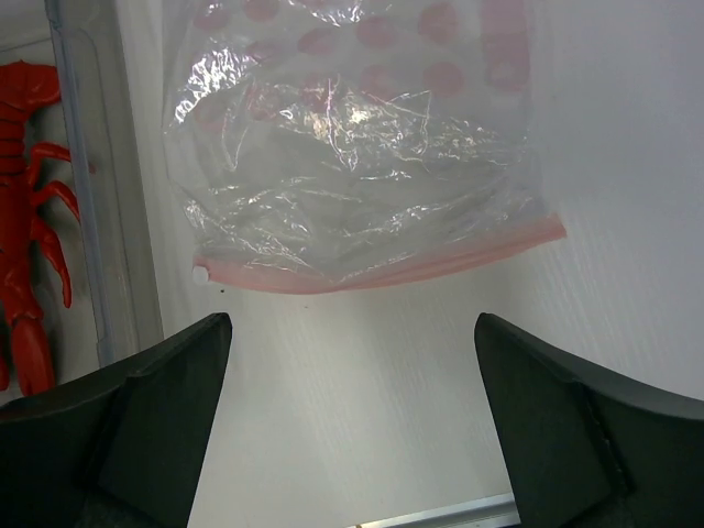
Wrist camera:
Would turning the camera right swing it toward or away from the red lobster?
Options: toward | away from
away from
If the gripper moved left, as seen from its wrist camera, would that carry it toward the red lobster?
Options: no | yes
yes
